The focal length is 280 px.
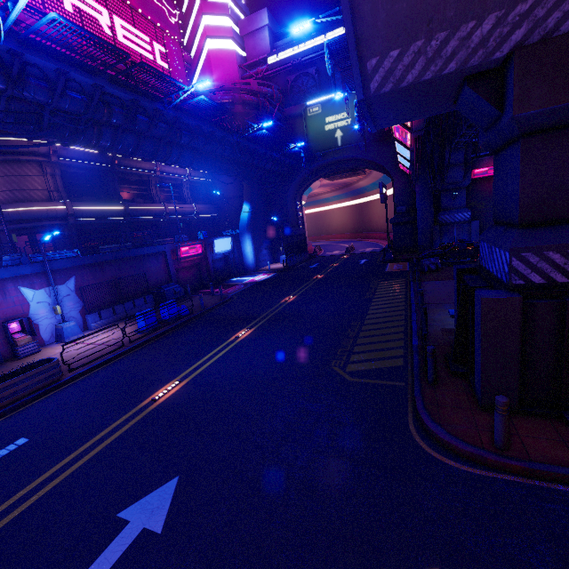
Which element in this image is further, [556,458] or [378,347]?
[378,347]

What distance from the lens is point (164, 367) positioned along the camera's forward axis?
11672 mm

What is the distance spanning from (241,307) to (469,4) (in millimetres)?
17039

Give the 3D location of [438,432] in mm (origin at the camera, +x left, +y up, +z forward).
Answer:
(-3325, -3191, 6133)

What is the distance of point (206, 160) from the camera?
2280 centimetres

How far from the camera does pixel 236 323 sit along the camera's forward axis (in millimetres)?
16141

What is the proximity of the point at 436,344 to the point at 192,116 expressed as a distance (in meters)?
18.9

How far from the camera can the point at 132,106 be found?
50.4 ft

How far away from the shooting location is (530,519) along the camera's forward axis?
4434 millimetres

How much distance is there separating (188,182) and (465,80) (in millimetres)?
34606

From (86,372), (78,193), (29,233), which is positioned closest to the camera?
(86,372)

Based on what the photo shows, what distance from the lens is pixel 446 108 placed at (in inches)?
321

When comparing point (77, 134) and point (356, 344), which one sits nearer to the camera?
point (356, 344)

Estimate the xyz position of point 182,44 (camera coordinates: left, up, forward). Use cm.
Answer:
(1293, 3042, 3612)

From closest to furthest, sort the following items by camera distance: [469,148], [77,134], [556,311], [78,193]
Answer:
[556,311], [77,134], [78,193], [469,148]

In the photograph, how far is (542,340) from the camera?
600cm

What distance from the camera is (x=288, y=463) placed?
20.0 ft

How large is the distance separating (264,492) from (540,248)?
24.6 ft

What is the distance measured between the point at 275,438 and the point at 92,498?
155 inches

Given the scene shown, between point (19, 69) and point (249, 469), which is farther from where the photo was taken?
point (19, 69)

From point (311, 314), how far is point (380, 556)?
1189 cm

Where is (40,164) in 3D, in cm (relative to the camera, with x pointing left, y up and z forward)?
(1850, 906, 2156)

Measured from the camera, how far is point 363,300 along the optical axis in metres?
17.2
